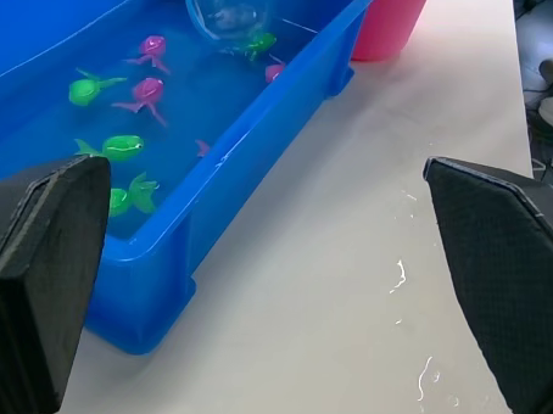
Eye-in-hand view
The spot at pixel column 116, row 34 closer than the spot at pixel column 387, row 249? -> No
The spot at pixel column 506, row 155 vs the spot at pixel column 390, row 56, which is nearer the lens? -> spot at pixel column 506, row 155
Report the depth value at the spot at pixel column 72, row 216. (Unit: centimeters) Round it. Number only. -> 7
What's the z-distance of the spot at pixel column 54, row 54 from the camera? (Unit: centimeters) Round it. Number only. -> 30
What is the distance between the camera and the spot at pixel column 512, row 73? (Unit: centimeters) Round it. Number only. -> 42
